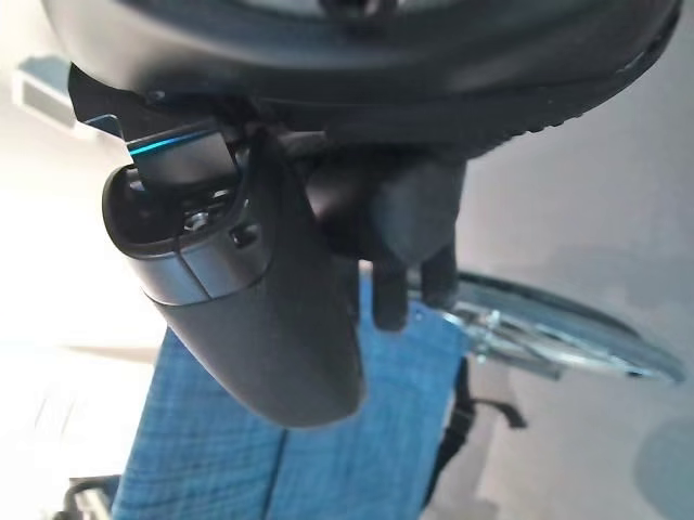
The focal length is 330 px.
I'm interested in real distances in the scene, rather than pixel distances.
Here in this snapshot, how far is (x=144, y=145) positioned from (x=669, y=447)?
0.814 m

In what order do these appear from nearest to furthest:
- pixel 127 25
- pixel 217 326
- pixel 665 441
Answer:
pixel 127 25 → pixel 217 326 → pixel 665 441

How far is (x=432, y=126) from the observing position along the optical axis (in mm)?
65

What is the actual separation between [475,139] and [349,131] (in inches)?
1.08

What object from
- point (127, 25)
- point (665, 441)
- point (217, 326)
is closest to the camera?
point (127, 25)

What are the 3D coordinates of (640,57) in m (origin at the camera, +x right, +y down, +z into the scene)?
(0.055, -0.040, 0.060)

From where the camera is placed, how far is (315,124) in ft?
0.212

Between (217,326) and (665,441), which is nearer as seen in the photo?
(217,326)

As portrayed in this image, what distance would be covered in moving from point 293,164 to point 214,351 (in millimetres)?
49

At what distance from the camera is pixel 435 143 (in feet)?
0.254

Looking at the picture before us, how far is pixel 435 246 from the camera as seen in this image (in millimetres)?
96

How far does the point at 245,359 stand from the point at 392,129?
0.060 metres

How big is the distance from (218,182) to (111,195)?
0.027 meters

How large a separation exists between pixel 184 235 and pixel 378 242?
4.7 cm

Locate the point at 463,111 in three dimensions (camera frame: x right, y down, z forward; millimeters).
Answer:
(22, -30, 62)

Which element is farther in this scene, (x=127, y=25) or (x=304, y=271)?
(x=304, y=271)

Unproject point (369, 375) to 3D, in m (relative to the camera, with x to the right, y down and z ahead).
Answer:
(0.024, 0.106, 0.332)

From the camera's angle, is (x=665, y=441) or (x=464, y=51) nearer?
(x=464, y=51)

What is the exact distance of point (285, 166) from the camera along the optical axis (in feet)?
0.241

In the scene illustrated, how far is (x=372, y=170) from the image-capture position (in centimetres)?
8.2

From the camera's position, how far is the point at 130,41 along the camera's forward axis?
4.8cm

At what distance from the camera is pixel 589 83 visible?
0.061m

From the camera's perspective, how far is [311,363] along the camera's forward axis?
8.1cm
